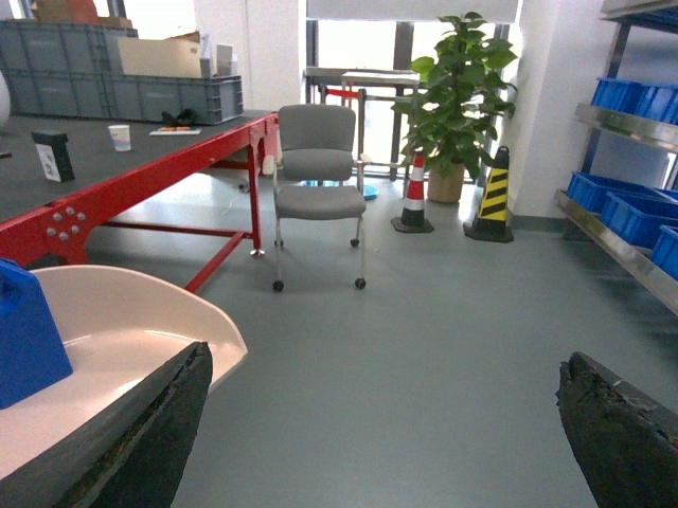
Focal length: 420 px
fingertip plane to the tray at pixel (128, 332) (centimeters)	18.1
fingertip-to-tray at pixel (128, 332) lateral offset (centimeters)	18.6 to the left
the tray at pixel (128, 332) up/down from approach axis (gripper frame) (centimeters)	14.3 down
